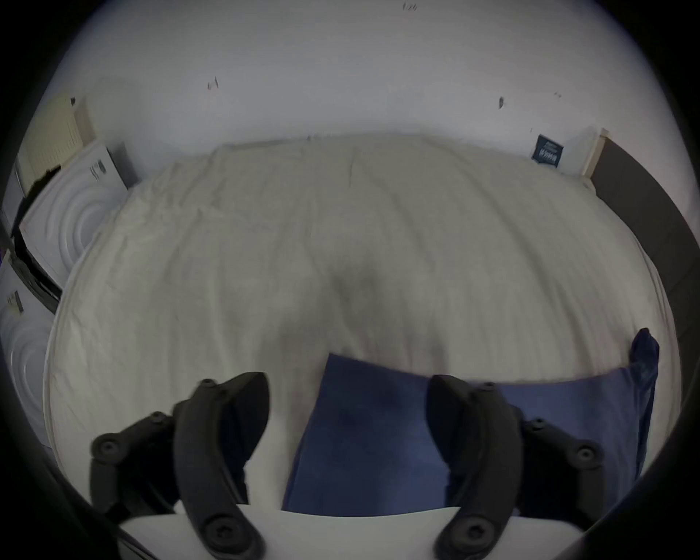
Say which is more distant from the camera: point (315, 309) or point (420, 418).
Point (315, 309)
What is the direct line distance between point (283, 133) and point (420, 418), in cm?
80.4 centimetres
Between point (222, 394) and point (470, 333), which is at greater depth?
Point (470, 333)
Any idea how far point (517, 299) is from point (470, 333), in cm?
7.4 centimetres
